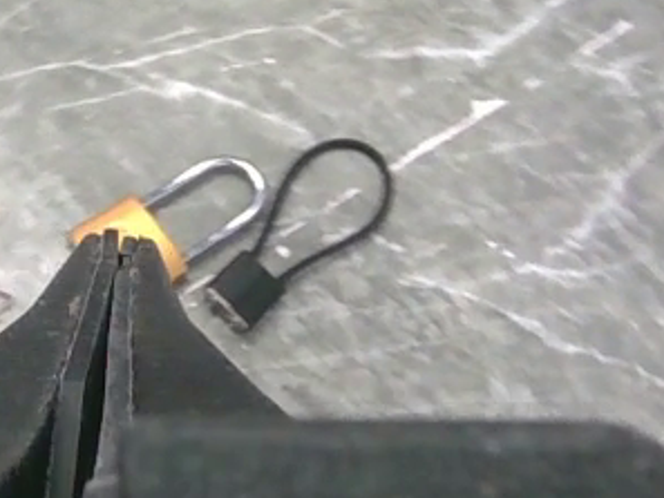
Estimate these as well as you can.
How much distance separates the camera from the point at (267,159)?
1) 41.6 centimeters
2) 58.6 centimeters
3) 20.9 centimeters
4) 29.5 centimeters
2

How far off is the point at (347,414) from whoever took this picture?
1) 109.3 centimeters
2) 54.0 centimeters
2

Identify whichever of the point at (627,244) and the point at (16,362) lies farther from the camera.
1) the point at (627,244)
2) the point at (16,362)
1

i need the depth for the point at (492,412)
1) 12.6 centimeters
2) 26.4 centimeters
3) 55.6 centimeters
3

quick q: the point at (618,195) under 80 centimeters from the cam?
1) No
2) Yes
2

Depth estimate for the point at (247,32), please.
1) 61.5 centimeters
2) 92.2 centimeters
1

